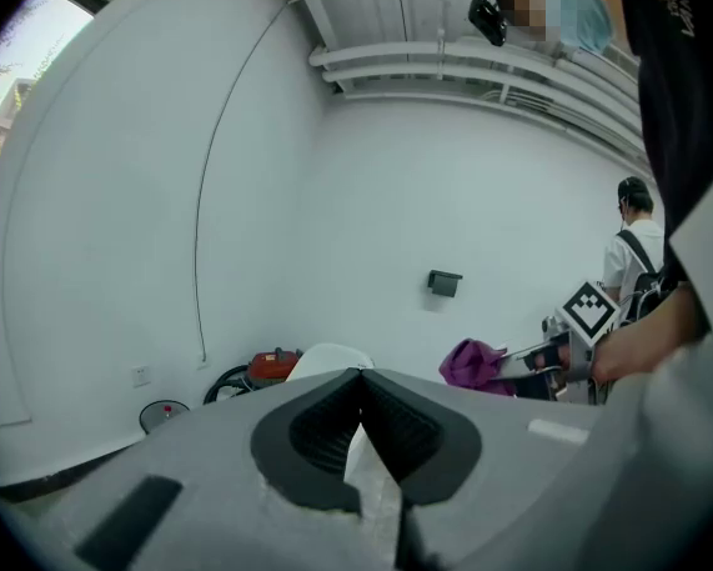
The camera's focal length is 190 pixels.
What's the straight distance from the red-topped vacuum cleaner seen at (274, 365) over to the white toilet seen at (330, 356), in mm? ~363 mm
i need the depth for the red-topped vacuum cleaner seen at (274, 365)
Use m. Around 0.99 m.
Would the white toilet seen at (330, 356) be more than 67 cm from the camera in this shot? Yes.
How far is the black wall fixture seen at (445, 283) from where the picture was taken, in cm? Somewhere near 100 cm.
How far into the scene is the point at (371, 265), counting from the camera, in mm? 1208 mm or so.
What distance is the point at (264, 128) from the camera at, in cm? Maybe 84 cm.
